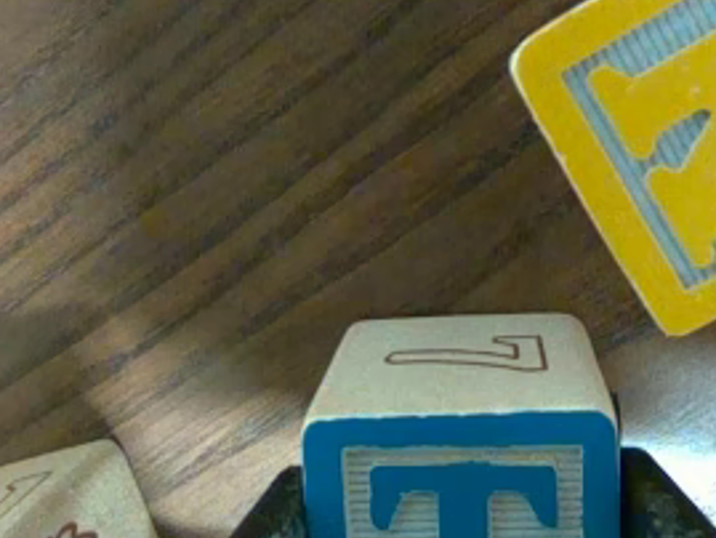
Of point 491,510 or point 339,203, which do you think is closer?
point 491,510

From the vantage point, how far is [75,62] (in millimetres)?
116

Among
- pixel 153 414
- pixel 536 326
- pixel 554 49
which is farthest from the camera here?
pixel 153 414

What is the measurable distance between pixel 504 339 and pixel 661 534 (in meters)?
0.030

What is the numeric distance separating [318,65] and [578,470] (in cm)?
6.0

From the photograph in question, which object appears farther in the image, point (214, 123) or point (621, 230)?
point (214, 123)

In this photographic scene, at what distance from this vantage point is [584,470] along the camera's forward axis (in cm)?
7.8

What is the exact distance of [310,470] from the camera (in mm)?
83

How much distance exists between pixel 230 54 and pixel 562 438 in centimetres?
6.5

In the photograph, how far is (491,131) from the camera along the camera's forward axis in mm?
107

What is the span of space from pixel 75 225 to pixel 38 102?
1.7cm

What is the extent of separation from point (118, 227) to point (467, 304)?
0.048m

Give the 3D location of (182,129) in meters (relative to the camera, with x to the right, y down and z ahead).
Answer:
(-0.023, -0.018, 0.115)

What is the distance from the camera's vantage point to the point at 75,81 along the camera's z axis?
4.58 inches

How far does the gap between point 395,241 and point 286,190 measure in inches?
0.62

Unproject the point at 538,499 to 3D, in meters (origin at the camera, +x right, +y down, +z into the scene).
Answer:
(0.017, 0.021, 0.079)

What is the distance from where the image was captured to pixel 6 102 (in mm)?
119

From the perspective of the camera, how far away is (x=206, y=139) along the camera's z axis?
11.5 cm

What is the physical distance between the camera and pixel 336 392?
0.087m

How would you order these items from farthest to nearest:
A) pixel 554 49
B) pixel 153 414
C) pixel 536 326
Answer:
pixel 153 414, pixel 536 326, pixel 554 49

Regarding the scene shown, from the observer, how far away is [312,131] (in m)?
0.111

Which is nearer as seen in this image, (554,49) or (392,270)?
(554,49)

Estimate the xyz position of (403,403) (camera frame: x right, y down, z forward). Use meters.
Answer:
(0.004, 0.013, 0.082)
